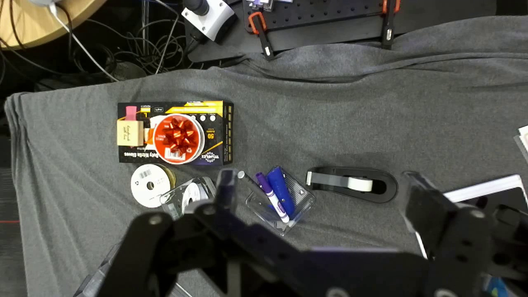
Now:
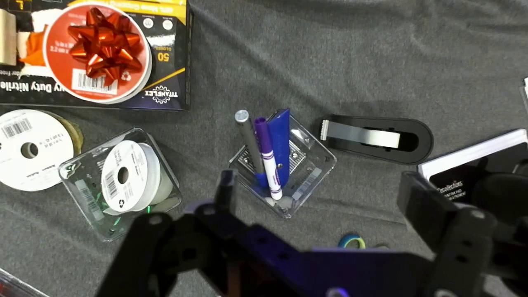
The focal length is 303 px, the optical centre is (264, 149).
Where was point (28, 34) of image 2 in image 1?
[148, 129]
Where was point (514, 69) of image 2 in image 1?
[505, 121]
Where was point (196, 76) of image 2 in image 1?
[236, 141]
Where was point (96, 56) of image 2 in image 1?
[173, 143]
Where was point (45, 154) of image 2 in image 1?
[157, 188]
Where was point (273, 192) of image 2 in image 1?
[281, 217]
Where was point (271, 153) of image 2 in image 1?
[271, 193]
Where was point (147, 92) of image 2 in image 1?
[202, 156]
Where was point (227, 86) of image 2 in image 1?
[255, 146]
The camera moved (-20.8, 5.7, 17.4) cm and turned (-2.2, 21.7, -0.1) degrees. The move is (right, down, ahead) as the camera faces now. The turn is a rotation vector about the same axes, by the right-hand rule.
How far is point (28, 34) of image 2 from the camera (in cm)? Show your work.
Same point in image 1: (148, 129)
Lens distortion: small
With the camera's turn undone = (148, 129) rotated by (2.2, -21.7, 0.1) degrees = (-16, 110)
Shift in y = 110 − 34 = 76 px
Pixels from centre = 110 − 149 = -39 px
Depth = (focal length × move down − pixels from centre × move ahead) ÷ shift = (303 × 5.7 − (-39) × 17.4) ÷ 76 = (1727.1 − (-678.6)) ÷ 76 = 2405.7 ÷ 76 = 31.7 cm
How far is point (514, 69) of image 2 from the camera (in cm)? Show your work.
Same point in image 1: (505, 121)
Lens distortion: small
With the camera's turn undone = (505, 121) rotated by (2.2, -21.7, 0.1) degrees = (356, 116)
Shift in x = 356 − 514 = -158 px
Pixels from centre = 356 − 264 = 92 px
Depth = (focal length × move right − pixels from centre × move ahead) ÷ shift = (303 × (-20.8) − 92 × 17.4) ÷ (-158) = (-6302.4 − 1600.8) ÷ (-158) = -7903.2 ÷ (-158) = 50.0 cm
